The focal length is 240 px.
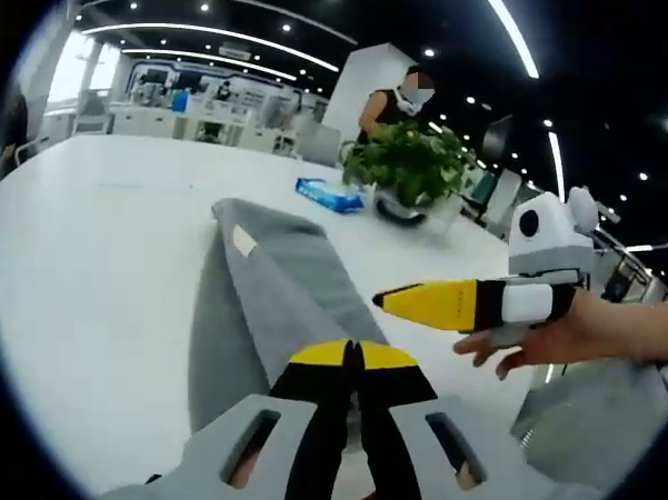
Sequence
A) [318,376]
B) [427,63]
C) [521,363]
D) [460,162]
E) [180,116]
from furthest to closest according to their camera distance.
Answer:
[427,63] → [180,116] → [460,162] → [521,363] → [318,376]

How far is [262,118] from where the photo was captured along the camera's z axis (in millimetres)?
2909

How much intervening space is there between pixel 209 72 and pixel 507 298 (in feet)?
21.008

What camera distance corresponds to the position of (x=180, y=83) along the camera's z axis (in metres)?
3.366

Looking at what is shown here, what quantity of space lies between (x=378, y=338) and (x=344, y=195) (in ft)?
1.407

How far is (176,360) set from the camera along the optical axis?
5.30 inches

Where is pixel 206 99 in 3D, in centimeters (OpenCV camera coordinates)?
(-164.6, -185.3, 219.5)

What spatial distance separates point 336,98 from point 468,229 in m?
3.511

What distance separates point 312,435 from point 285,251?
245 millimetres

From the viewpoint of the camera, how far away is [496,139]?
57.04 inches

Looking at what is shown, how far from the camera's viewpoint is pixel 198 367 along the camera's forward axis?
0.457ft

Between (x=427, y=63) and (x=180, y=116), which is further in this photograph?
(x=427, y=63)

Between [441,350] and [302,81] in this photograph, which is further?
[302,81]

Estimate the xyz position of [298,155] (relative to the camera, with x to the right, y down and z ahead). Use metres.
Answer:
(-0.369, -0.954, 2.236)

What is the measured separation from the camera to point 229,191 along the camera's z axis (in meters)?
0.457

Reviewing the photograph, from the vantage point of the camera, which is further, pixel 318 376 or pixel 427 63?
pixel 427 63

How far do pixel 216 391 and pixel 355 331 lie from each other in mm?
141

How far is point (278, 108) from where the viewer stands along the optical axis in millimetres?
2966

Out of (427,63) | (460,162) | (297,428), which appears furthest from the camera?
(427,63)

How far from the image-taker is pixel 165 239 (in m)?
0.248

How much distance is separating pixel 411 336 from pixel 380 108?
1482mm

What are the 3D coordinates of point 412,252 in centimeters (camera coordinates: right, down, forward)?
(17.3, 0.7, 50.0)

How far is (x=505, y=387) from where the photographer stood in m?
0.201
